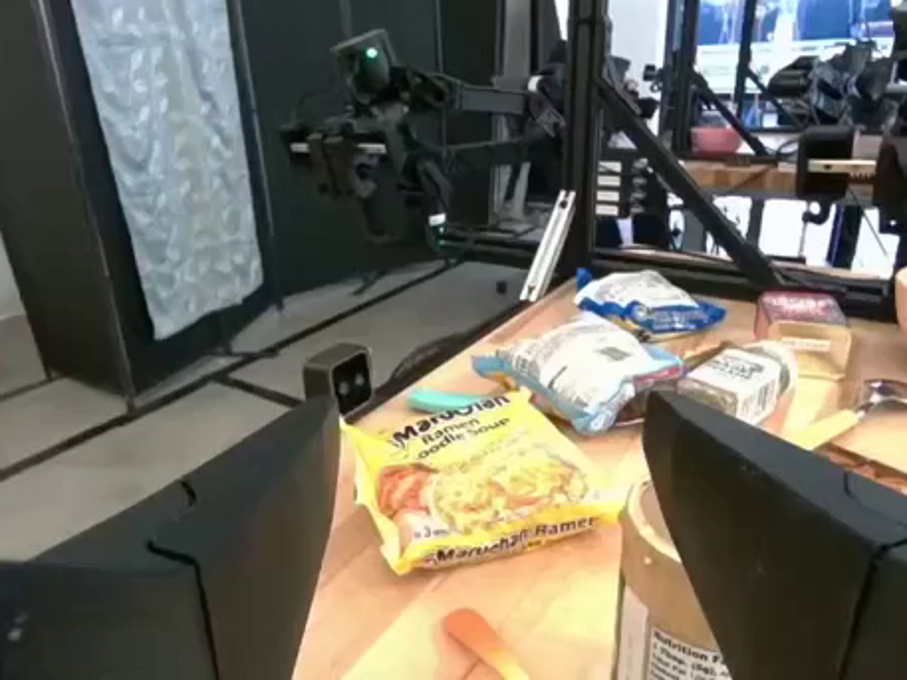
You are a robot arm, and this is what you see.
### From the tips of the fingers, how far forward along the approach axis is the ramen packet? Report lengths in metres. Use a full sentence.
Along where the gripper points, the separation between its tips and the ramen packet is 0.195 meters.

